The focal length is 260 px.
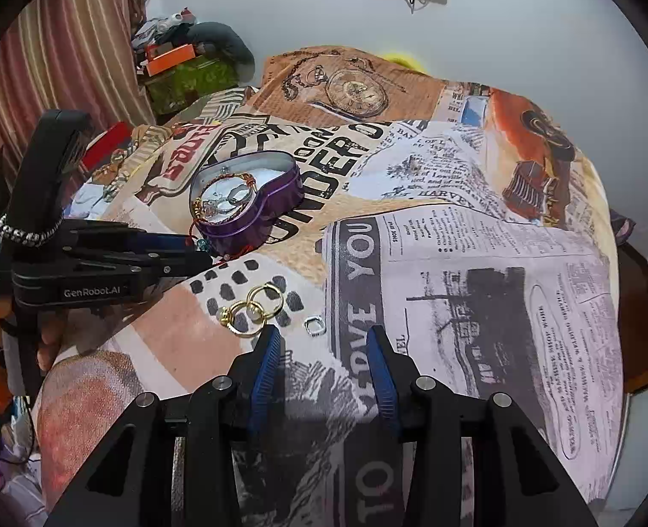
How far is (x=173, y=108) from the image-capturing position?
1237mm

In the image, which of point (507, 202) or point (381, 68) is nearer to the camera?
point (507, 202)

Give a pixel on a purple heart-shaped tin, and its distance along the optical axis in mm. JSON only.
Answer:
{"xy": [260, 219], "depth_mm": 193}

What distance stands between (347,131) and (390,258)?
20.0cm

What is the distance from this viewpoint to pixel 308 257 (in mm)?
150

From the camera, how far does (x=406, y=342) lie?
0.414ft

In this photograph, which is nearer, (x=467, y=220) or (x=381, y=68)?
(x=467, y=220)

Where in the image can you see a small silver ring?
(314, 327)

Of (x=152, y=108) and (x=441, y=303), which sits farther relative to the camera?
(x=152, y=108)

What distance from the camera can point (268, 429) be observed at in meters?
0.093

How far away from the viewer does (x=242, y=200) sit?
0.669 feet

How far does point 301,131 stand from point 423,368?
35.9 centimetres

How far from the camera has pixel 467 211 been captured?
0.576ft

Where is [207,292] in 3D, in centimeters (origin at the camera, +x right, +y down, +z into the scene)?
(-6.6, 1.6, 14.0)

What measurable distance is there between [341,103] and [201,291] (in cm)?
45.7

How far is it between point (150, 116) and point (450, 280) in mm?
1943

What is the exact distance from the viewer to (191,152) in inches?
11.19

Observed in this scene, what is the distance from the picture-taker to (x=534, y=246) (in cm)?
16.8

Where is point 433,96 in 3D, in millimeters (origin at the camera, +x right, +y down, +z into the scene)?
(262, -400, 497)

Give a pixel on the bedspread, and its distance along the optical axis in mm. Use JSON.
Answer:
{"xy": [456, 285], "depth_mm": 148}
